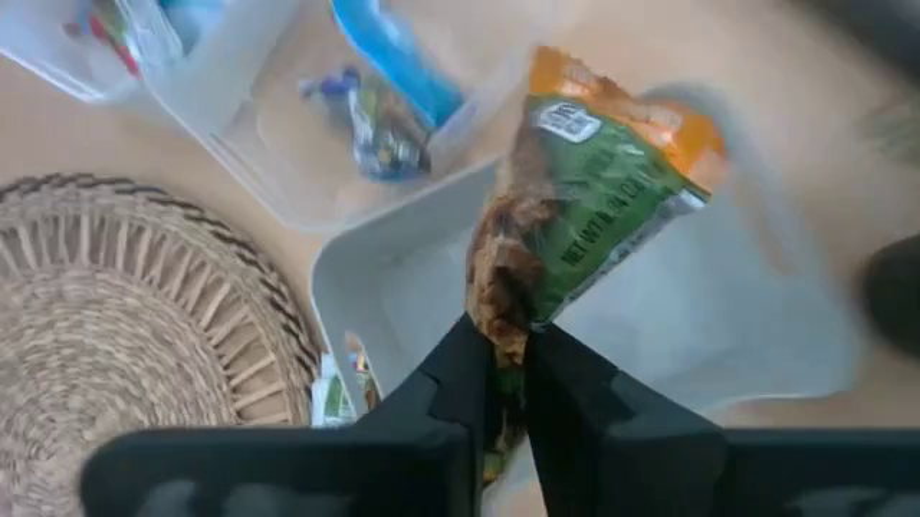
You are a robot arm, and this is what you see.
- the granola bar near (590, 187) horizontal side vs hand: Right.
